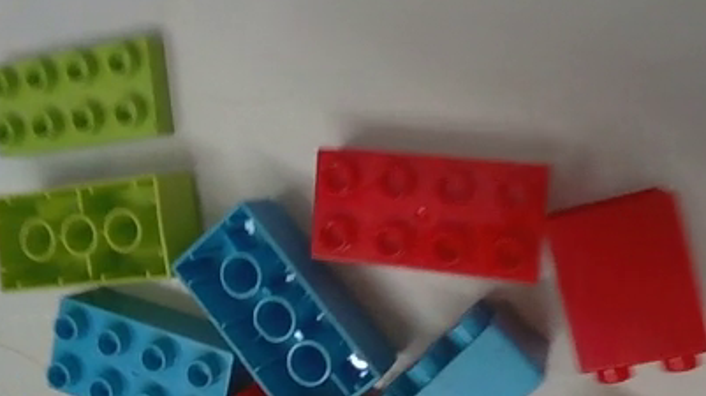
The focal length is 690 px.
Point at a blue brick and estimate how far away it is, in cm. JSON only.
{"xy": [284, 314], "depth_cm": 20.3}
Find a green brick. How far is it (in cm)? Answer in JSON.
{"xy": [117, 231], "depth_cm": 21.5}
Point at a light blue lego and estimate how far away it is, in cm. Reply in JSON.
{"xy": [143, 359], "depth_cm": 21.1}
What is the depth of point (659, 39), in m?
0.186
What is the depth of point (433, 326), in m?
0.209
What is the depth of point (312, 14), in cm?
21.2
